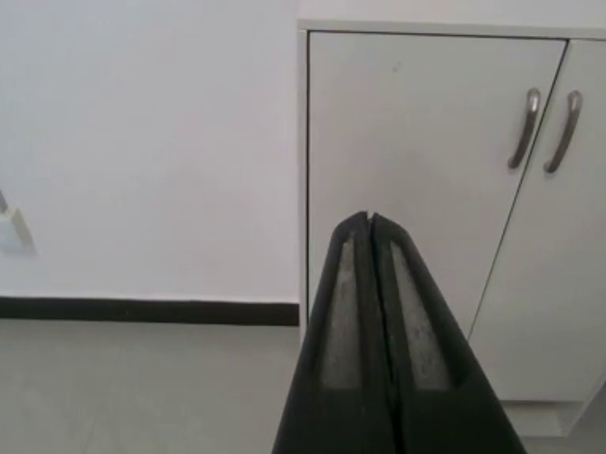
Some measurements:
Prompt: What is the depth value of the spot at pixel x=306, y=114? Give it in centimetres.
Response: about 57.5 cm

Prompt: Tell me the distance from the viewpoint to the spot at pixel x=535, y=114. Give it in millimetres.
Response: about 571 mm

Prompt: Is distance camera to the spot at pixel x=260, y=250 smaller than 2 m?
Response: yes

